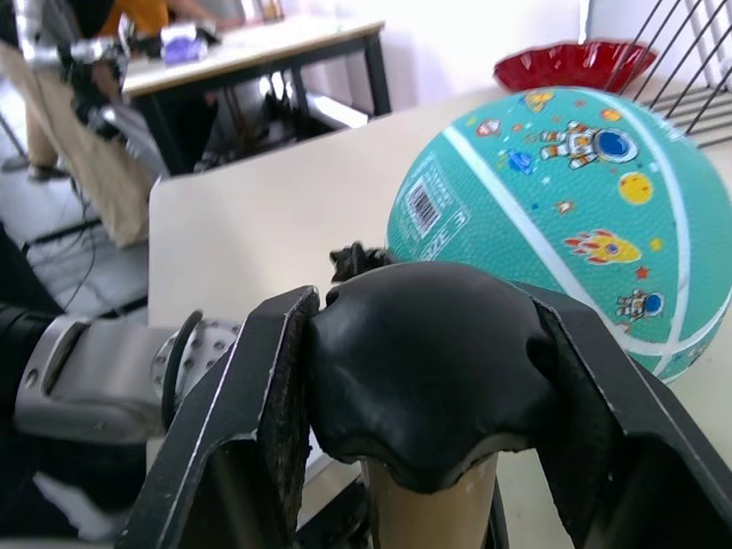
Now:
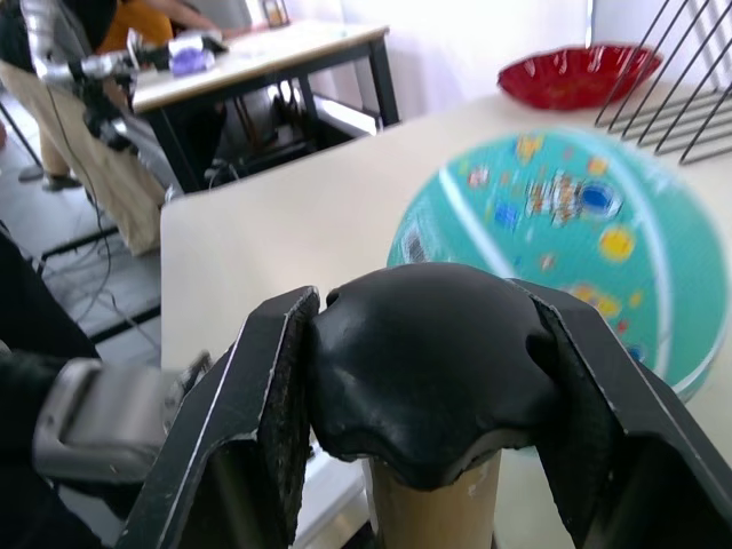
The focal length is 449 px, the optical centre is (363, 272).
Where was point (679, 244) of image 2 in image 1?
[697, 191]
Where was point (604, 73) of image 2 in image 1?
[599, 68]
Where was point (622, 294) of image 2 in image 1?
[642, 239]
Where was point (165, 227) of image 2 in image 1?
[155, 207]
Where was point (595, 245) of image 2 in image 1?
[614, 189]
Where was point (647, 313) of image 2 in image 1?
[664, 259]
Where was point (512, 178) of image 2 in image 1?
[525, 126]
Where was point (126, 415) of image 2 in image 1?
[115, 374]
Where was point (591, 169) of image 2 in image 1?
[606, 115]
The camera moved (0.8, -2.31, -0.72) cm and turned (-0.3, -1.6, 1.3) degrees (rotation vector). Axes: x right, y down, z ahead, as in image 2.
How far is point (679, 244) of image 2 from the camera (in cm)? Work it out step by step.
In image 1: (697, 191)
Lens distortion: too large to triangulate
Estimated depth ≈ 16.7 cm
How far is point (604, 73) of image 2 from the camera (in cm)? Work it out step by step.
In image 1: (599, 68)
Lens distortion: small
With the camera's turn undone = (599, 68) rotated by (0.3, 1.6, -1.3) degrees = (611, 56)
Shift in y = 56 − 73 = -17 px
Pixels from centre = 56 − 272 = -216 px
Depth = (focal length × move down − pixels from centre × move ahead) ÷ shift = (449 × (-2.31) − (-216) × (-0.72)) ÷ (-17) = (-1037.19 − 155.52) ÷ (-17) = -1192.71 ÷ (-17) = 70.2 cm
